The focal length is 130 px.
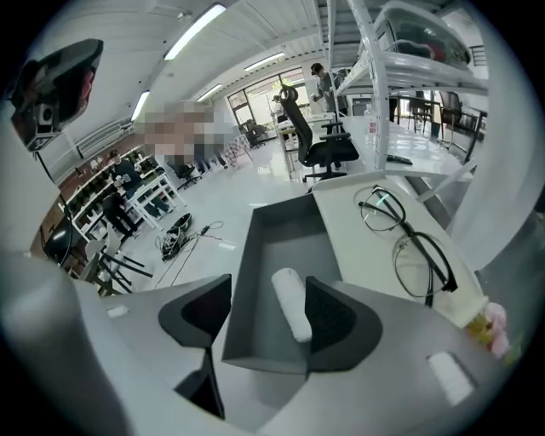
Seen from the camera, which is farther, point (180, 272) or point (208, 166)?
point (208, 166)

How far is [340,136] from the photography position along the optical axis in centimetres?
84.3

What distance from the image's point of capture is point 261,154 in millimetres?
3647

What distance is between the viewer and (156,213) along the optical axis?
247.4 centimetres

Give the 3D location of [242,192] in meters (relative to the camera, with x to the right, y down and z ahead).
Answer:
(-0.466, -0.369, 2.093)

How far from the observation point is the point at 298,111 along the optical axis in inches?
44.94

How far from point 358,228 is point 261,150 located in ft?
14.811

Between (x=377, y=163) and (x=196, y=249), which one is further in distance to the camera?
(x=196, y=249)

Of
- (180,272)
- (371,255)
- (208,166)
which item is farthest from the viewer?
(208,166)

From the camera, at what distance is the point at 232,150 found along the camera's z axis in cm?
283.9

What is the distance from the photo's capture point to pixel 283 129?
5.093ft

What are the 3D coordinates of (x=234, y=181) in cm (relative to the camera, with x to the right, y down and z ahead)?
(-74.0, -67.2, 257.2)

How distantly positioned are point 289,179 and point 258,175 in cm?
74.9

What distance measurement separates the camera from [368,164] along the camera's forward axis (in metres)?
0.505

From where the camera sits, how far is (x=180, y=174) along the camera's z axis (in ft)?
11.099

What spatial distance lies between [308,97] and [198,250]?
17.805 ft

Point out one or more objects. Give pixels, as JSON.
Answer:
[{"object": "open grey box", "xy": [281, 234]}, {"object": "small white roll", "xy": [289, 304]}]

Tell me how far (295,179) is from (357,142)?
118.6cm
